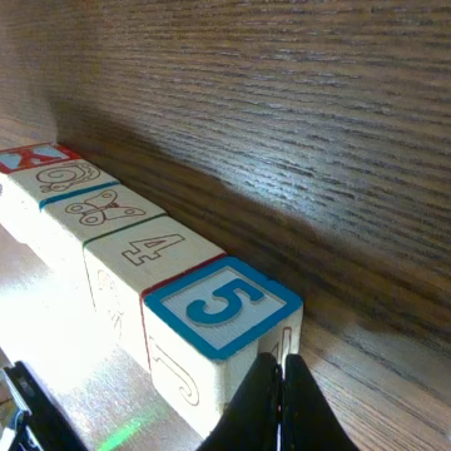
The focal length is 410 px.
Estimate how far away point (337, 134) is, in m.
0.080
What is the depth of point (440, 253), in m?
0.073
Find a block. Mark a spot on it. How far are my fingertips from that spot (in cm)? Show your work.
Where the fingertips would meet: at (276, 373), depth ≈ 9.5 cm
Block: at (223, 315), depth ≈ 9.5 cm
Forward = object depth - fingertip depth = 9.5 - 9.5 = 0.0 cm
Right of the fingertips ≈ -1.2 cm
Down from the fingertips ≈ -1.4 cm
Straight-line distance = sqrt(forward^2 + right^2 + down^2) = sqrt(0.0^2 + (-1.2)^2 + (-1.4)^2) = 1.8 cm
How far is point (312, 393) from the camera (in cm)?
7.1
